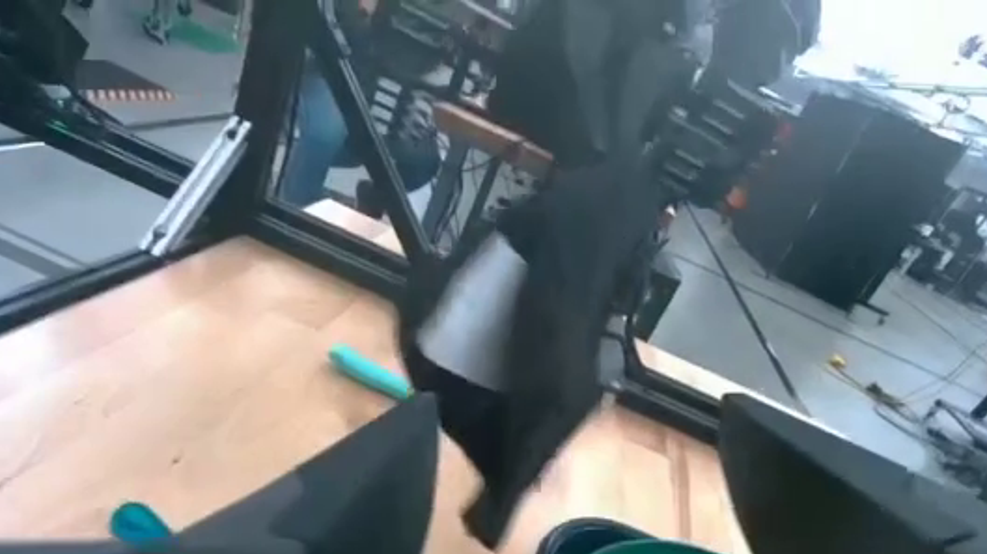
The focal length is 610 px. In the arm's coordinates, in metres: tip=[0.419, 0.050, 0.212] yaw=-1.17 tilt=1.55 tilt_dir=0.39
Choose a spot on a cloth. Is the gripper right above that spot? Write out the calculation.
Cloth: pixel (555, 280)
Where the gripper would land: below the image
Offset right in the image ~ -0.002 m
Offset up in the image ~ 0.081 m
Image right, in the arm's axes = (cos(yaw), sin(yaw)) = (cos(-1.17), sin(-1.17)) = (0.390, -0.921)
Image up, in the arm's axes = (-sin(yaw), cos(yaw)) = (0.921, 0.390)
Move = offset right * image right + offset up * image up = -0.002 * (0.390, -0.921) + 0.081 * (0.921, 0.390) = (0.074, 0.033) m
Target = tip + move = (0.419, 0.050) + (0.074, 0.033) = (0.493, 0.083) m
Length of the move = sqrt(0.074**2 + 0.033**2) = 0.081 m
Lined up (within 0.02 m)? 0.081 >= 0.02, so no
